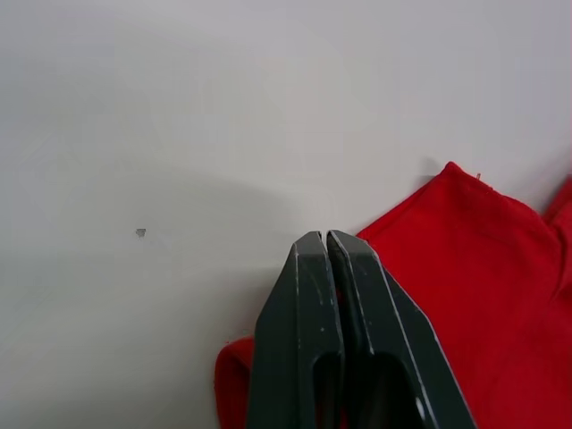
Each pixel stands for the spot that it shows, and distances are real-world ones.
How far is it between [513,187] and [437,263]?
60 millimetres

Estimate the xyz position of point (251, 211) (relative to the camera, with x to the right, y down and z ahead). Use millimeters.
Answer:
(-11, -1, 115)

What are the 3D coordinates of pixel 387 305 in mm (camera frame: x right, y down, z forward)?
(18, 16, 63)

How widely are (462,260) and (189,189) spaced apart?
99 mm

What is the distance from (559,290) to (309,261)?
0.11 m

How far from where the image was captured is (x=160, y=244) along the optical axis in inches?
4.13

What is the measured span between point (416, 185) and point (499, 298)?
50 millimetres

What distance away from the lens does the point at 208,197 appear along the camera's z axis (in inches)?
4.45

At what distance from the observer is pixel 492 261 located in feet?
0.41

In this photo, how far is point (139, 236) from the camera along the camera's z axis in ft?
0.34

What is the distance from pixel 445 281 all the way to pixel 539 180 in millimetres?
80

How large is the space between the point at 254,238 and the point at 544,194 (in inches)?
5.31

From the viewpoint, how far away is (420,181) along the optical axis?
13.7 cm

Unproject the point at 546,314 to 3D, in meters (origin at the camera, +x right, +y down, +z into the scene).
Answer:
(0.093, 0.036, 0.124)

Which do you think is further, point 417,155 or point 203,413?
point 417,155

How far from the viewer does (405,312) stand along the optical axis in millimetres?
63

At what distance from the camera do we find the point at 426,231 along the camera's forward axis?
12.6 centimetres

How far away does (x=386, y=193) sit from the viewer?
0.13m

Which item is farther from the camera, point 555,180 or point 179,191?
point 555,180

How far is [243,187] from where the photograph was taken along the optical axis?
0.383ft

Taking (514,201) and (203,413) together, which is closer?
(203,413)
